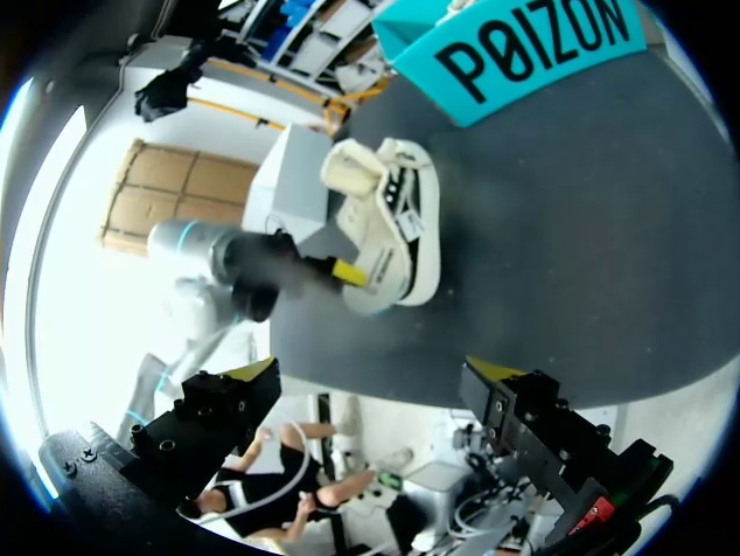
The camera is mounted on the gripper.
**Question:** Camera distance of the surface at (186, 162)?
**Answer:** 125.7 cm

**Question:** Report the point-to-point distance between the surface at (447, 82) and the surface at (263, 178).
**Answer:** 75.0 cm

**Question:** Which one is deeper in the image, the surface at (278, 104) or the surface at (470, 151)?
**Answer:** the surface at (278, 104)

**Question:** camera to the surface at (263, 178) distance pls
**Answer:** 78.8 cm

**Question:** Guess how far the surface at (315, 164) is from the lens.
**Answer:** 59.4 cm

**Question:** Tell me the distance from the viewpoint to the surface at (447, 82).
**Answer:** 22.7 cm

